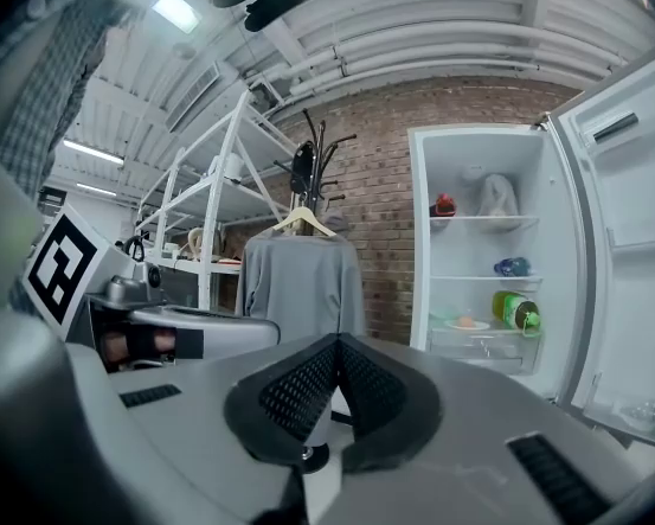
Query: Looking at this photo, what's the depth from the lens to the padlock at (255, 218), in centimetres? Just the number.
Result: not in this picture
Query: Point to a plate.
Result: (480, 325)
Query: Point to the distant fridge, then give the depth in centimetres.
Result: (481, 261), 64.2 cm
